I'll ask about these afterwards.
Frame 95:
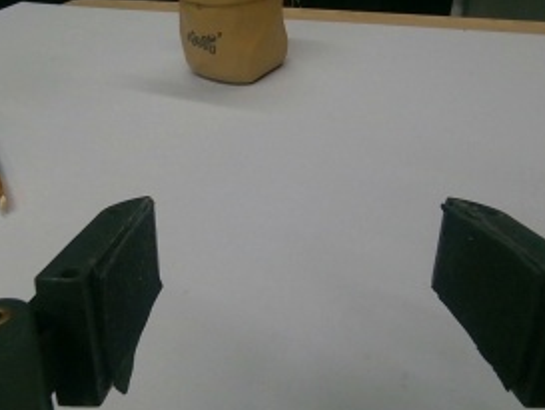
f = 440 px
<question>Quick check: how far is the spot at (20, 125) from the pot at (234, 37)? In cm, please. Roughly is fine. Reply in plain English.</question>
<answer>The spot at (20, 125) and the pot at (234, 37) sit about 17cm from each other.</answer>
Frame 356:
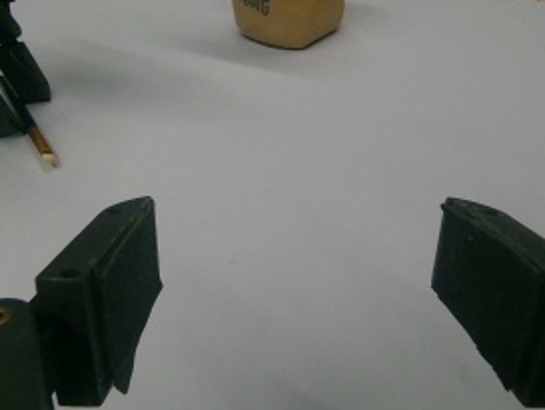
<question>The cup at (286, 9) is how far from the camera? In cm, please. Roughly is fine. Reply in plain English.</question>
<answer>The image puts the cup at (286, 9) at a depth of 30cm.</answer>
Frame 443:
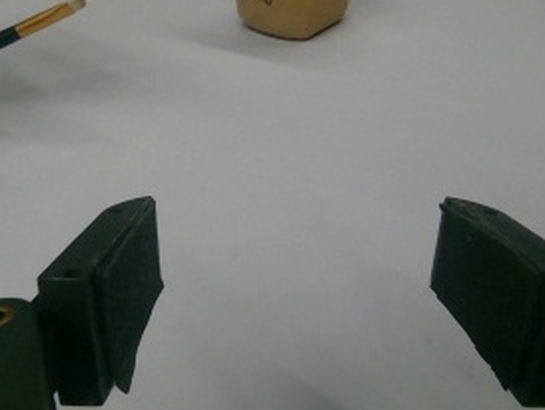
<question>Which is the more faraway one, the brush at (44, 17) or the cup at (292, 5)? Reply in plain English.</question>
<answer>When the brush at (44, 17) and the cup at (292, 5) are compared by camera distance, the farther is the cup.</answer>
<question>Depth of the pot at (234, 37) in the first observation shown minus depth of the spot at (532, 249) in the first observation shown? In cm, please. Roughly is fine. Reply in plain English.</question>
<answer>How much farther the pot at (234, 37) in the first observation shown is than the spot at (532, 249) in the first observation shown from the camera: 23cm.</answer>
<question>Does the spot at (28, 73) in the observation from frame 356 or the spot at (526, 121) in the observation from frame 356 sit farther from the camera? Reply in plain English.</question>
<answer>Depth comparison of the spot at (28, 73) in the observation from frame 356 and the spot at (526, 121) in the observation from frame 356: the farther is the spot at (28, 73) in the observation from frame 356.</answer>
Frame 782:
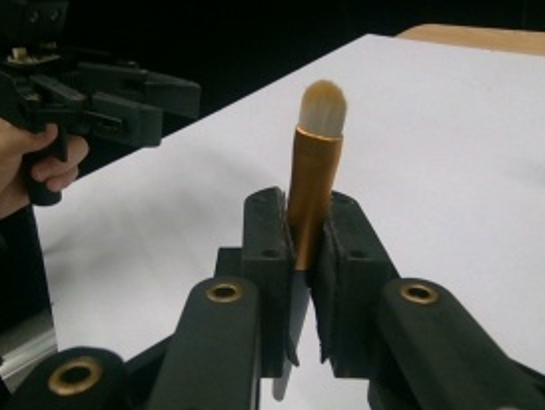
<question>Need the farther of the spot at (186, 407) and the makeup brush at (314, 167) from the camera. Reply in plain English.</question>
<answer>Measured from the camera, the farther of the spot at (186, 407) and the makeup brush at (314, 167) is the makeup brush at (314, 167).</answer>
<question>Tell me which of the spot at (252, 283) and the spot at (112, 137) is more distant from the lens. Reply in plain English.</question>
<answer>Seen from the camera, of the spot at (252, 283) and the spot at (112, 137) the further one is the spot at (112, 137).</answer>
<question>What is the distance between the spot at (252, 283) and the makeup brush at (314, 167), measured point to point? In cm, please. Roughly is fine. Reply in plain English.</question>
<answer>The distance from the spot at (252, 283) to the makeup brush at (314, 167) is 3cm.</answer>
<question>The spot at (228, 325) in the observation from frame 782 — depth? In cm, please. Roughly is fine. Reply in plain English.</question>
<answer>The image puts the spot at (228, 325) in the observation from frame 782 at a depth of 6cm.</answer>
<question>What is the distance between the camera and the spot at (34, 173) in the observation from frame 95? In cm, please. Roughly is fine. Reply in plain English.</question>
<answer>The depth of the spot at (34, 173) in the observation from frame 95 is 27cm.</answer>
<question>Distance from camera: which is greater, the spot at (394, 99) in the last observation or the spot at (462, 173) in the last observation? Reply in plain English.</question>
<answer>When the spot at (394, 99) in the last observation and the spot at (462, 173) in the last observation are compared by camera distance, the farther is the spot at (394, 99) in the last observation.</answer>
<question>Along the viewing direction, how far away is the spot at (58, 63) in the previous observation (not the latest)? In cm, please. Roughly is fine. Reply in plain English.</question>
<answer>In camera coordinates, the spot at (58, 63) in the previous observation (not the latest) has a depth of 33cm.</answer>
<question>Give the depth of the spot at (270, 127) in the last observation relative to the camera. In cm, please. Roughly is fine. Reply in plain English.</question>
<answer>The image puts the spot at (270, 127) in the last observation at a depth of 48cm.</answer>
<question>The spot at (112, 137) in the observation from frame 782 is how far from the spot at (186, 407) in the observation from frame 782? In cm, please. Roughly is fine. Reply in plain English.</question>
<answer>In the real scene, the spot at (186, 407) in the observation from frame 782 and the spot at (112, 137) in the observation from frame 782 are separated by 22cm, point to point.</answer>
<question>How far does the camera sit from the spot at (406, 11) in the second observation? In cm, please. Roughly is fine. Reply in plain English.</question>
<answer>Relative to the camera, the spot at (406, 11) in the second observation sits at a depth of 35cm.</answer>
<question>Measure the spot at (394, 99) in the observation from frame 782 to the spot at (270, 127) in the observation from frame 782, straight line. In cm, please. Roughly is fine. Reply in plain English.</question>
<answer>In the real scene, the spot at (394, 99) in the observation from frame 782 and the spot at (270, 127) in the observation from frame 782 are separated by 13cm, point to point.</answer>
